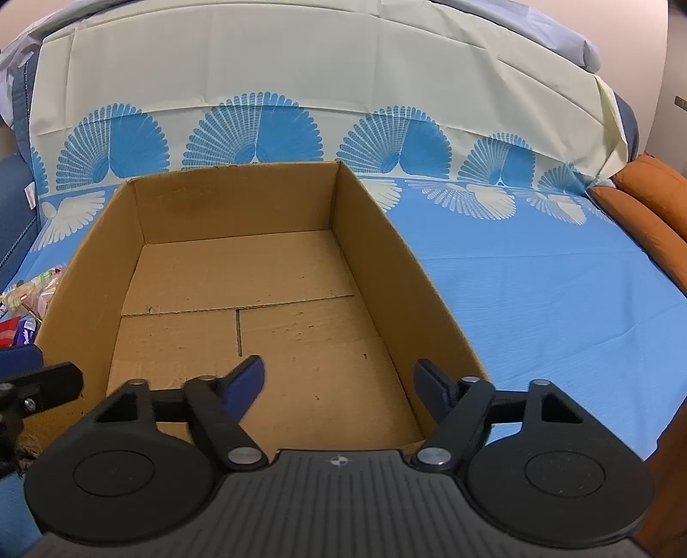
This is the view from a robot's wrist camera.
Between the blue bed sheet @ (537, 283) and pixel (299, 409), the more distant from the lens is the blue bed sheet @ (537, 283).
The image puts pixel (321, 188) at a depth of 393 mm.
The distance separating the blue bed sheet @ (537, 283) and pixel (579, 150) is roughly 674 mm.
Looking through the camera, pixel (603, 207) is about 750 mm away.
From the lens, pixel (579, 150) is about 728 mm away.
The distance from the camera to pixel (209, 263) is 367 mm.
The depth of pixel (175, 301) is 315 mm.
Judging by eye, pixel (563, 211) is 676 mm from the camera.
